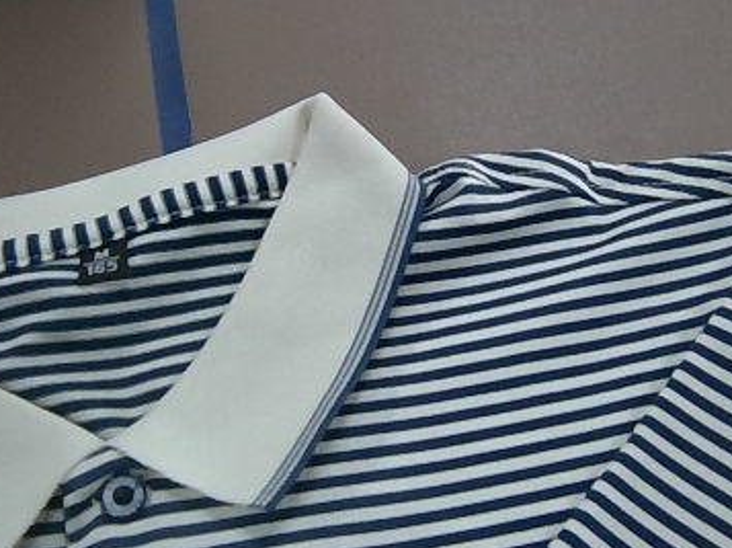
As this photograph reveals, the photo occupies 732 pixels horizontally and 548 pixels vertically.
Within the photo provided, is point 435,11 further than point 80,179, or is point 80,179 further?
point 435,11

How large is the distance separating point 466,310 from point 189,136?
11.0 centimetres

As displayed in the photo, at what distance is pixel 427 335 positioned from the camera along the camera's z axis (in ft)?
0.867

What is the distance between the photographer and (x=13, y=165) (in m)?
0.306

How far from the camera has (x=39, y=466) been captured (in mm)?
246

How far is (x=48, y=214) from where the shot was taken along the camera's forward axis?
285 millimetres

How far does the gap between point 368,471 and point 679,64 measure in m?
0.170

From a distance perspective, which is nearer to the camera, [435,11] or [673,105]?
[673,105]

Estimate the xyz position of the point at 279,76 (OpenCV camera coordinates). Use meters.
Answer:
(-0.029, -0.066, 0.318)

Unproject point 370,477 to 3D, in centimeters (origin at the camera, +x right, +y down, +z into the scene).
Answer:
(0.1, 5.2, 24.5)

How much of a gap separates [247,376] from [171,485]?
0.111ft

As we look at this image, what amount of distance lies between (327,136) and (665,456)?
0.131m

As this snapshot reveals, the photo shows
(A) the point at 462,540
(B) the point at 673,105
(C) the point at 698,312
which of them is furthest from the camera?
(B) the point at 673,105

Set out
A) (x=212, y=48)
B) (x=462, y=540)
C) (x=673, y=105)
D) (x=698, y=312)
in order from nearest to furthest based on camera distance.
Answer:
(x=462, y=540), (x=698, y=312), (x=673, y=105), (x=212, y=48)

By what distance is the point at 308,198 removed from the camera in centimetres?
27.6

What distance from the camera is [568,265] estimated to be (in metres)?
0.270

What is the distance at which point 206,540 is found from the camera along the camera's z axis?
0.237 metres

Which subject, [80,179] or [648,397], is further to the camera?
[80,179]

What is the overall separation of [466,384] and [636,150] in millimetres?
97

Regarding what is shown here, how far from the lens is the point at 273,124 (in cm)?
29.2

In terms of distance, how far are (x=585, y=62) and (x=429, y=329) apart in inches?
4.41

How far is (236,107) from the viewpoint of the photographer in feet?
1.025

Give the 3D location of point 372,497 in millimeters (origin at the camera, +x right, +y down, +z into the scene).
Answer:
(2, 57, 242)
